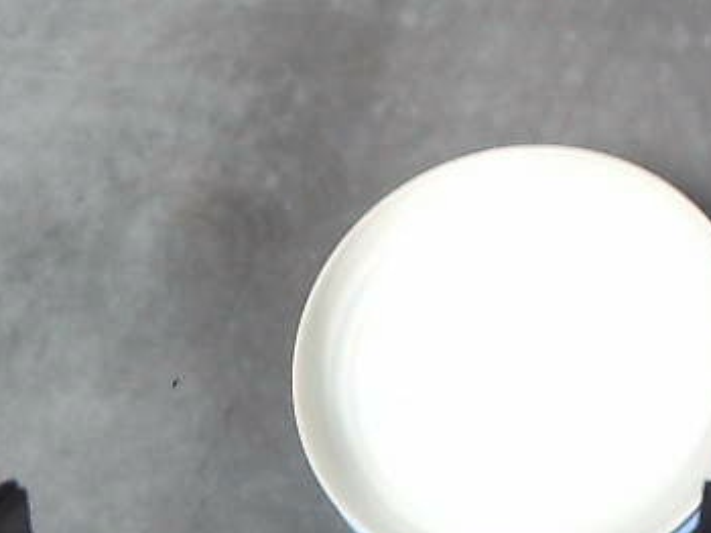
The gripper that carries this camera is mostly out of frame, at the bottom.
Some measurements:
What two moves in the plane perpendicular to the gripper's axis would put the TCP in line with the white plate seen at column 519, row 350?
2.8 in to the right and 4.3 in down
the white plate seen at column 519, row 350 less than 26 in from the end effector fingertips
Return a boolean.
true
